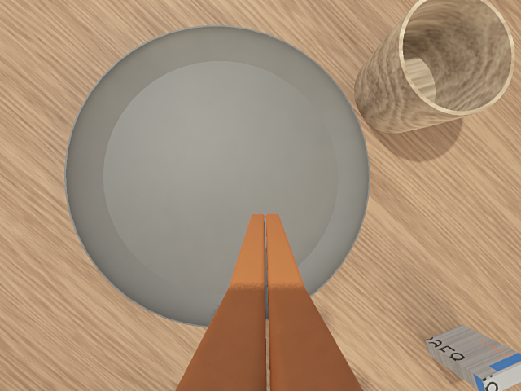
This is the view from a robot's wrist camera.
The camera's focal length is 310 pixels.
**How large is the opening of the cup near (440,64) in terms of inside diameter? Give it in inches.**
2.6 inches

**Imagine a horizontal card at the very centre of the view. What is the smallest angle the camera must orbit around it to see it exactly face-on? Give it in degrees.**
8°

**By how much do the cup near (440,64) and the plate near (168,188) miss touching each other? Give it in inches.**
0.4 inches

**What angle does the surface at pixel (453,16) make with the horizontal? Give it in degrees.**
87°

